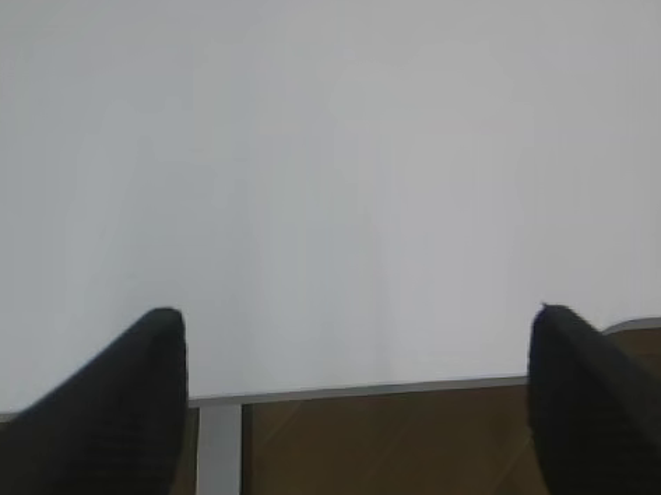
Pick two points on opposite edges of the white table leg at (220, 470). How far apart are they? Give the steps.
Physical span ≈ 6.6 cm
Edge pixels: (196, 470), (241, 470)
Span in the image = 241 − 196 = 45 px
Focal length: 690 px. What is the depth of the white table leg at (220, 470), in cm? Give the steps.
Depth = focal length × physical span / span in the image = 690 × 6.6 / 45 = 101.2 cm
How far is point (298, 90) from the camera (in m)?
0.44
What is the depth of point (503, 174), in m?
0.40
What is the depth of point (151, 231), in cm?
39.0
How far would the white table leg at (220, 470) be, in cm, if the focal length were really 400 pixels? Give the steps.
Depth = focal length × physical span / span in the image = 400 × 6.6 / 45 = 58.7 cm
